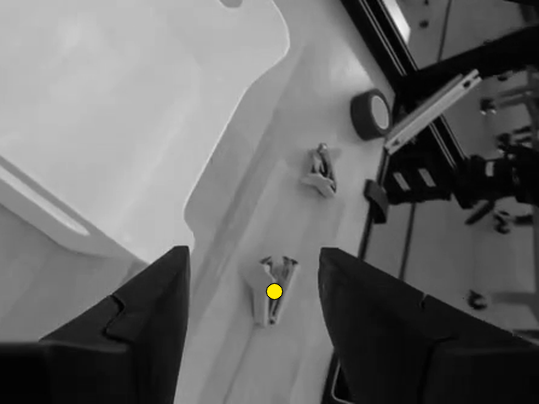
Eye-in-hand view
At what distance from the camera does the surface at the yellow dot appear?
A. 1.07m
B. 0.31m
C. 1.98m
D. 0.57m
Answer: B
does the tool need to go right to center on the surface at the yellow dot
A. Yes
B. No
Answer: A
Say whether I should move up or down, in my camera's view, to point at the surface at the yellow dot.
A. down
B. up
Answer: A
